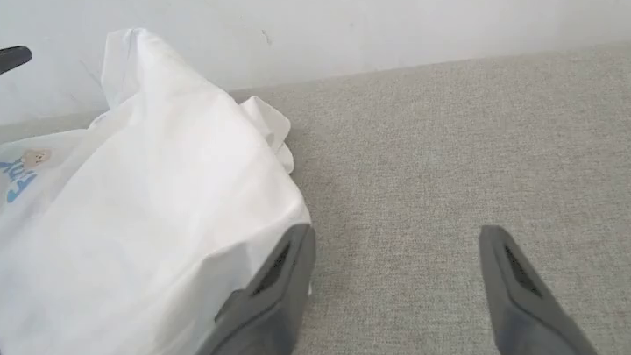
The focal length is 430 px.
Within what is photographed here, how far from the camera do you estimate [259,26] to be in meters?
0.540

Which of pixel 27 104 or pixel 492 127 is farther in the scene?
pixel 27 104

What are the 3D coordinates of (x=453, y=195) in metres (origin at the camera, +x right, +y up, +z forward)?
(0.080, -0.010, 0.243)

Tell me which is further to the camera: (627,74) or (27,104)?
(27,104)

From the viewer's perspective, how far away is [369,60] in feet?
1.757

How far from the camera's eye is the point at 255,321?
82 mm

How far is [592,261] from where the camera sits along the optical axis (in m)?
0.186

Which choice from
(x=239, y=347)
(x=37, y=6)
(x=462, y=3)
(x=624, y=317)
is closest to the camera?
(x=239, y=347)

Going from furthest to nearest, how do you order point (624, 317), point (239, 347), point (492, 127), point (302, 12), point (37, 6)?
point (37, 6)
point (302, 12)
point (492, 127)
point (624, 317)
point (239, 347)

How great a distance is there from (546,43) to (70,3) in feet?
1.879

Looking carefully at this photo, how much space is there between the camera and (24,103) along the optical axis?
724mm

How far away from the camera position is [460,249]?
0.703 ft

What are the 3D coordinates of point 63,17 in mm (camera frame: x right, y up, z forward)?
(-308, 198, 595)

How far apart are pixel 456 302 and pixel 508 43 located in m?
0.392

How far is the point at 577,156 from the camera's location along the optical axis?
0.238 meters

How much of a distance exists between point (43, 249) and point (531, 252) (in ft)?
0.818

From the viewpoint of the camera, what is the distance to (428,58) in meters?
0.515

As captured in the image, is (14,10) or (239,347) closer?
(239,347)

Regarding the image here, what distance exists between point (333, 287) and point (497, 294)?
5.58 inches

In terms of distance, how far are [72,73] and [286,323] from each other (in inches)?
26.75

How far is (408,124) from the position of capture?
31.0cm

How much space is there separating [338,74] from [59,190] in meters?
0.355

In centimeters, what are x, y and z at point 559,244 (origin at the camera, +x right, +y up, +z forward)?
(12.1, -3.4, 19.8)
